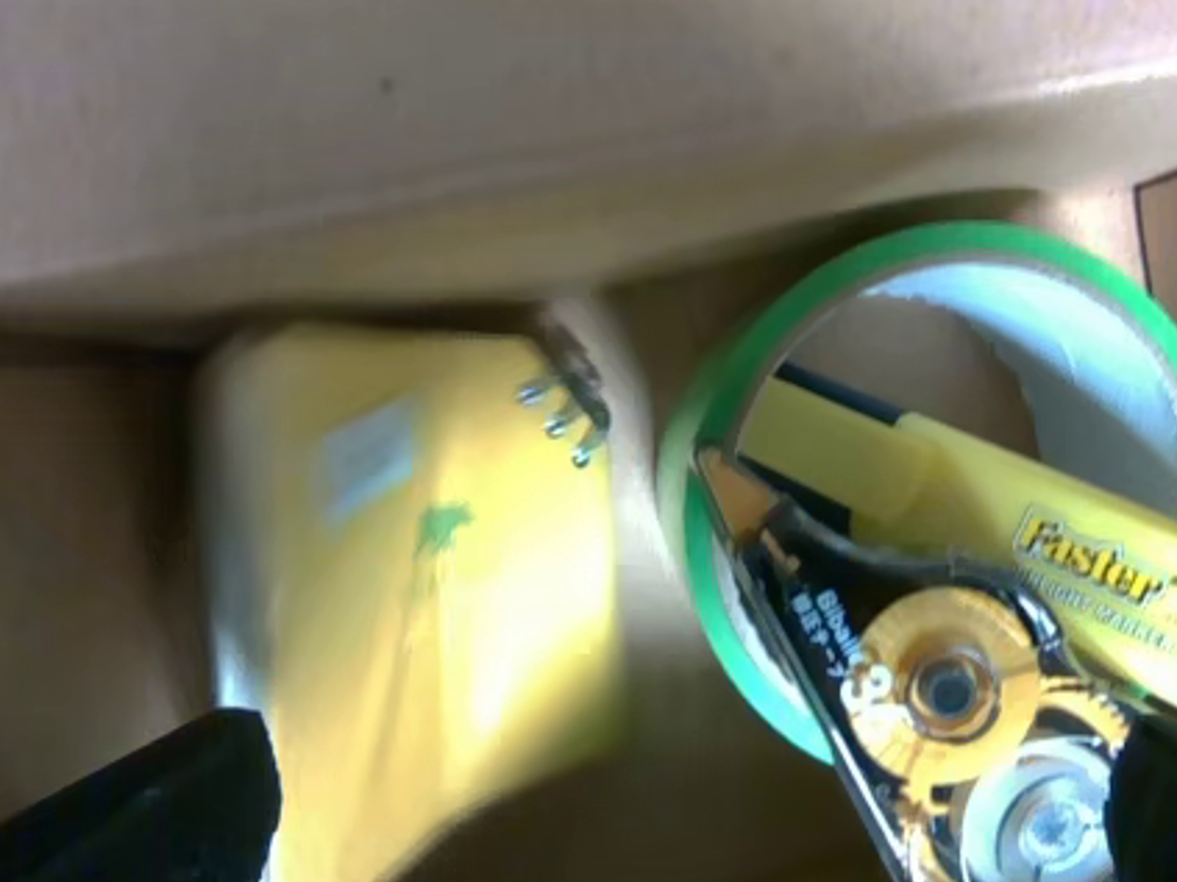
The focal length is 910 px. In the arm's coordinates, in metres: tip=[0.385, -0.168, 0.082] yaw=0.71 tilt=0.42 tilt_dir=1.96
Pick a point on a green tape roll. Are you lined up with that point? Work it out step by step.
Green tape roll: pixel (936, 246)
Going straight down, the gripper lands at: (624, 599)
Offset right in the image ~ 0.042 m
Offset up in the image ~ 0.061 m
Image right, in the arm's axes = (cos(yaw), sin(yaw)) = (cos(0.71), sin(0.71)) = (0.758, 0.652)
Image up, in the arm's axes = (-sin(yaw), cos(yaw)) = (-0.652, 0.758)
Move = offset right * image right + offset up * image up = 0.042 * (0.758, 0.652) + 0.061 * (-0.652, 0.758) = (-0.008, 0.074) m
Target = tip + move = (0.385, -0.168) + (-0.008, 0.074) = (0.377, -0.094) m
Length of the move = sqrt((-0.008)**2 + 0.074**2) = 0.074 m
Lined up (within 0.02 m)? 0.074 >= 0.02, so no
